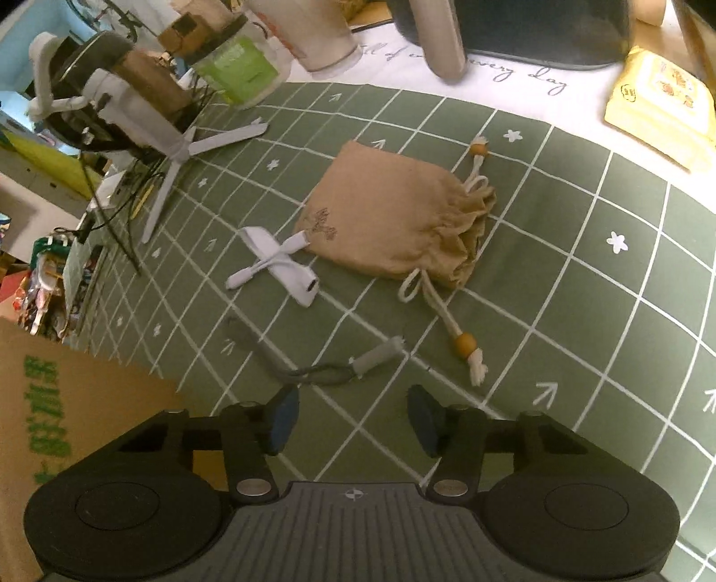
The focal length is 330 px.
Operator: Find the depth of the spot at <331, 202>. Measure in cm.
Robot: Roughly 23.3 centimeters from the viewpoint.
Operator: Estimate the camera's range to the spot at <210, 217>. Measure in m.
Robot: Looks like 0.315 meters.
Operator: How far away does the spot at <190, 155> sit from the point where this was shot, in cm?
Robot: It's 35.5 centimeters away.
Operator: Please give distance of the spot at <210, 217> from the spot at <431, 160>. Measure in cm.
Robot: approx 22.4 centimeters
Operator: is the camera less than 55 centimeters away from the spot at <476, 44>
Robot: Yes.
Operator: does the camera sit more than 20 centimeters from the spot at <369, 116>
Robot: Yes.
